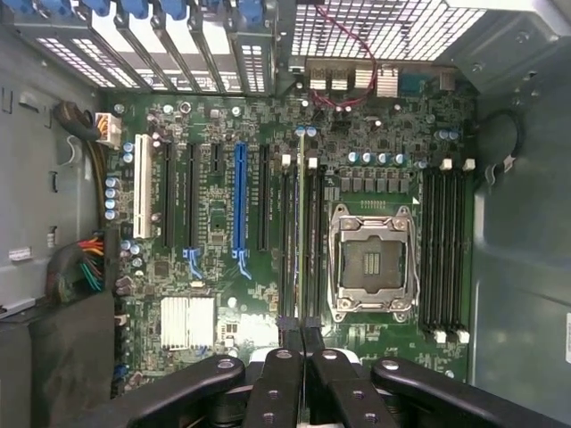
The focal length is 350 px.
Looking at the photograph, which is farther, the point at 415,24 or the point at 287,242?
the point at 287,242

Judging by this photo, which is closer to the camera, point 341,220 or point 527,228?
point 527,228

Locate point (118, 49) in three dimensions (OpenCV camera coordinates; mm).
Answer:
(-105, -107, 219)

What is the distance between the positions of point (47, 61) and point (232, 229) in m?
0.175

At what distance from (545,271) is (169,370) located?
0.981 ft

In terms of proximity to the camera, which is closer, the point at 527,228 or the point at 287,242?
the point at 527,228

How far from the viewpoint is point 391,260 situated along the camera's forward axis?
1.007ft

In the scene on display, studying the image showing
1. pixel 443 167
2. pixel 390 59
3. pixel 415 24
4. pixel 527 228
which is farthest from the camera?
pixel 443 167

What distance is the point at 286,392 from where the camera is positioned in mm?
85

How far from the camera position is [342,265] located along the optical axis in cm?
30.5

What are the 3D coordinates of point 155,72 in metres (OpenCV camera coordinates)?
(-0.096, -0.108, 0.258)

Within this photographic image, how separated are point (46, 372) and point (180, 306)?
0.361 ft

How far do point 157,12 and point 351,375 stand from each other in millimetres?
201

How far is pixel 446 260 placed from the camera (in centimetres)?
30.6

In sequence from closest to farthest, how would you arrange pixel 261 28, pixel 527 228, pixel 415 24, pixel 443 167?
pixel 261 28 < pixel 415 24 < pixel 527 228 < pixel 443 167

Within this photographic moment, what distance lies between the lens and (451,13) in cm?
20.3

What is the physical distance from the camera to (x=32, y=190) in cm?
22.1

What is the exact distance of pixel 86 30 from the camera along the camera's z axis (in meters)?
0.196

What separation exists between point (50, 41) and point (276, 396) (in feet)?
0.781

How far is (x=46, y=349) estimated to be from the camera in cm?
19.9

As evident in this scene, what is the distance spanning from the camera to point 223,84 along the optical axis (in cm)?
27.6

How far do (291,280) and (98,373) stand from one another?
16.2cm

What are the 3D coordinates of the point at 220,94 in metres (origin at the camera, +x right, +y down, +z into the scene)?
(-0.055, -0.106, 0.302)
